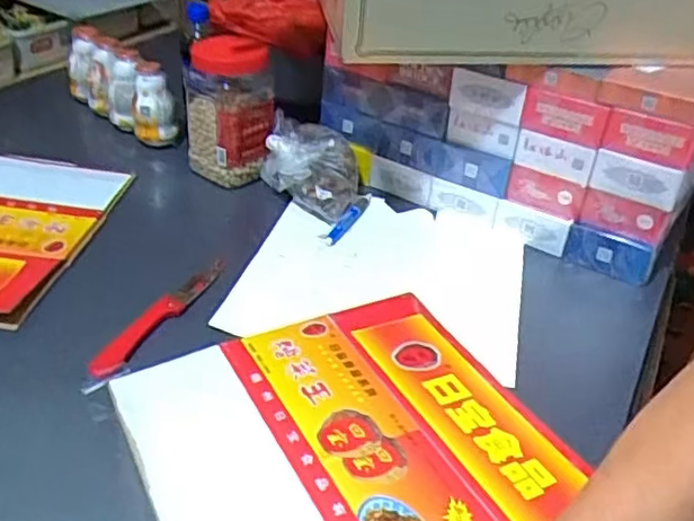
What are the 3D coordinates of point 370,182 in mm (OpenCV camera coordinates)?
(31, -106, 927)

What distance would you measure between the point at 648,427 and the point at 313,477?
25.4 centimetres

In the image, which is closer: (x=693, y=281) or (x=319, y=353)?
(x=319, y=353)

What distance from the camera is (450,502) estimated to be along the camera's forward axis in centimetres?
49.7

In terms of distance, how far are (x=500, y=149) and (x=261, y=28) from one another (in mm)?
425

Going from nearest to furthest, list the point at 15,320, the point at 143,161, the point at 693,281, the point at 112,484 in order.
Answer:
1. the point at 112,484
2. the point at 15,320
3. the point at 143,161
4. the point at 693,281

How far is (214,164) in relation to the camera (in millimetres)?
890

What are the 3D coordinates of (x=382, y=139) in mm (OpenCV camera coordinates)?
(47, -159, 898)

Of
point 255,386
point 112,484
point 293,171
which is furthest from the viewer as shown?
point 293,171

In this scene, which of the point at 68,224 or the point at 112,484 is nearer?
the point at 112,484

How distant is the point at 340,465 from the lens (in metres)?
0.516

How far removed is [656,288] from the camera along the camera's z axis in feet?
2.514

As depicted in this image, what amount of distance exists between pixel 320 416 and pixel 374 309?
16.2cm

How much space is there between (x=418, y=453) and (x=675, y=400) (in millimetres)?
234

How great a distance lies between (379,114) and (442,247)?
0.630 ft

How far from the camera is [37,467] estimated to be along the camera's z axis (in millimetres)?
518

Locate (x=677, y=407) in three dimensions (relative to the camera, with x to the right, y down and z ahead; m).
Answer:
(0.164, 0.073, 0.339)

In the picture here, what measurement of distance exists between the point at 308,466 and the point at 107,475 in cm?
14.9

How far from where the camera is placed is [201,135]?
0.892 m

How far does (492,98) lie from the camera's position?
0.785 meters

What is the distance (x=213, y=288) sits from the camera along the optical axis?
72.4 centimetres

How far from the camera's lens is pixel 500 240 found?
850mm

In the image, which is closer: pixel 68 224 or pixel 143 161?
pixel 68 224
